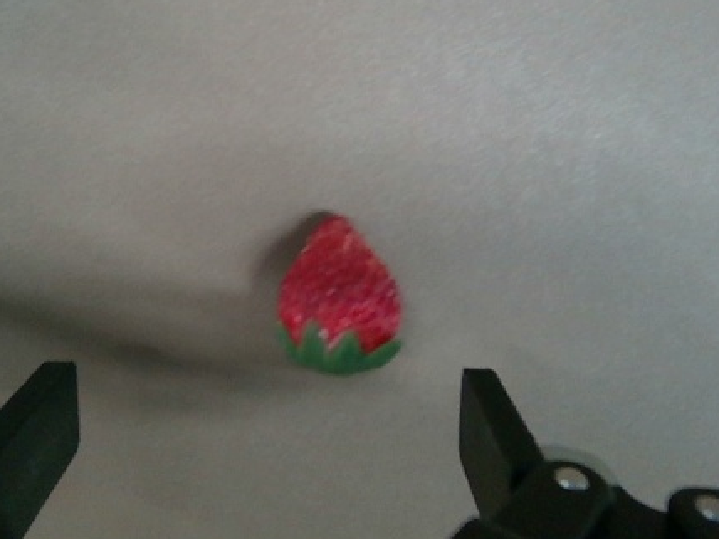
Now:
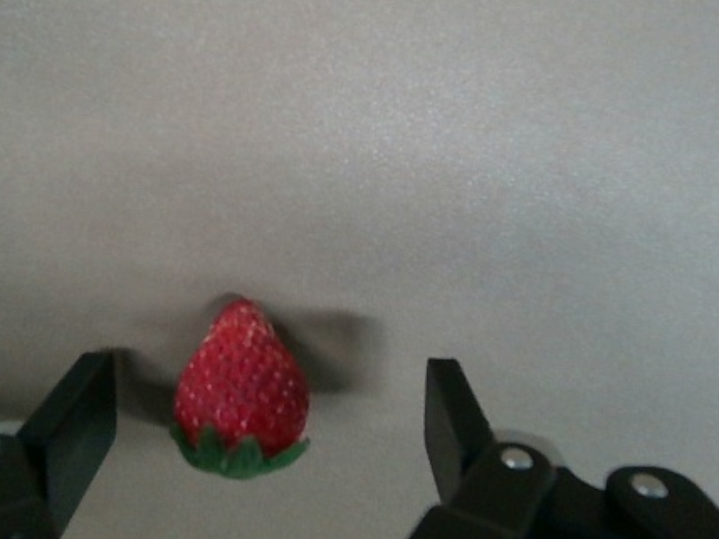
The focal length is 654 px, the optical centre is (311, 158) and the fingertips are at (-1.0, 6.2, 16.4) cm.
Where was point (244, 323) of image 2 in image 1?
[340, 235]
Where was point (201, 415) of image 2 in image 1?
[304, 313]
